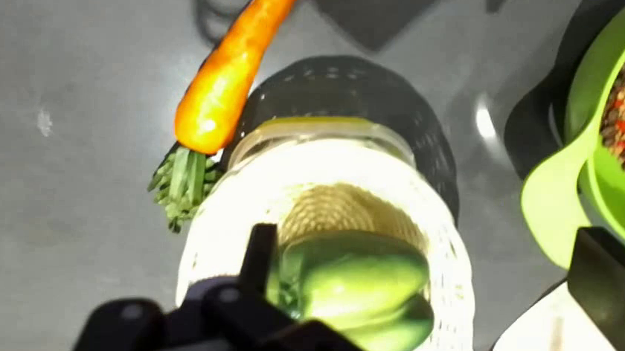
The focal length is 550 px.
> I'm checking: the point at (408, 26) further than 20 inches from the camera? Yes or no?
no
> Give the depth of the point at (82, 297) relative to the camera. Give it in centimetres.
40.9 centimetres
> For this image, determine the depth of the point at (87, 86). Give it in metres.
0.363 metres
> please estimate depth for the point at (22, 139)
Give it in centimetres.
37.2 centimetres
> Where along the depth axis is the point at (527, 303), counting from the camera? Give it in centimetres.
43.3 centimetres
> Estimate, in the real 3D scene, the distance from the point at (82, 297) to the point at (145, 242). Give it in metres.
0.066 metres
